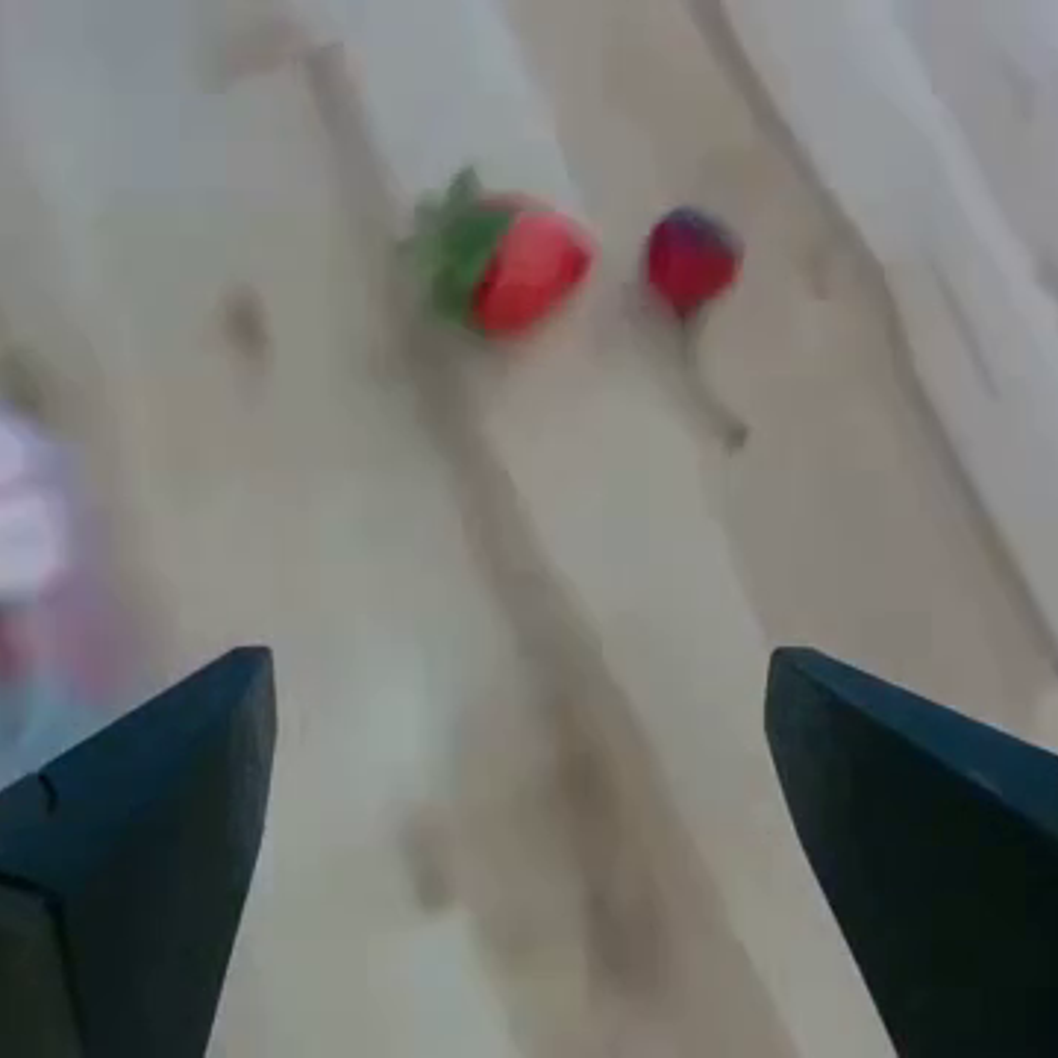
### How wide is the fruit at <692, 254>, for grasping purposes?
0.020 m

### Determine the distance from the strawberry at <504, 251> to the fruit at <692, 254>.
0.043 m

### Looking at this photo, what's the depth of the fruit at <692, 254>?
0.217 m

